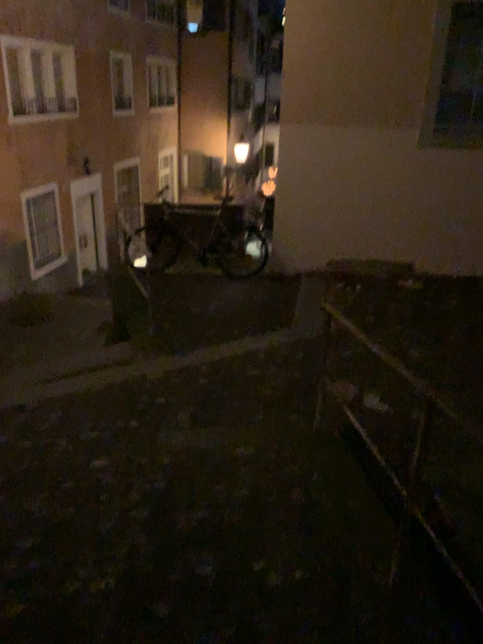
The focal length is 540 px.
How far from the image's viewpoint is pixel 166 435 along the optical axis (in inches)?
127

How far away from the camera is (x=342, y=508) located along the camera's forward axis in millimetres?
2355

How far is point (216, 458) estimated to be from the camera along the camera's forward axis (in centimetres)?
288

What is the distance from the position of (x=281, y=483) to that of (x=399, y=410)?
150 centimetres

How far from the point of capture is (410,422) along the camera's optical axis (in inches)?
142

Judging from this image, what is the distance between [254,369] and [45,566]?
2496 mm

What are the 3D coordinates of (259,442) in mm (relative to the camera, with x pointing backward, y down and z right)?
(-3074, 730, 106)

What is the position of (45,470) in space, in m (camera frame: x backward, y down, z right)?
(-2.80, 0.81, -1.01)

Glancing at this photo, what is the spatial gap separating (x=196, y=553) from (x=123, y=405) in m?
1.80

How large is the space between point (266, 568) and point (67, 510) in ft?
3.21

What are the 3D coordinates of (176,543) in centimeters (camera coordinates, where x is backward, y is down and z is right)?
(-213, 90, -25)

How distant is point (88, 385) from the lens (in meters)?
4.11

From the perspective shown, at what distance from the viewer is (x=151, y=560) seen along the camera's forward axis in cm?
200

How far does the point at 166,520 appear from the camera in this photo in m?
2.29

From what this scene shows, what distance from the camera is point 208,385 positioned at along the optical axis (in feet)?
13.3

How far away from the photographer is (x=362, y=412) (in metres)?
3.79
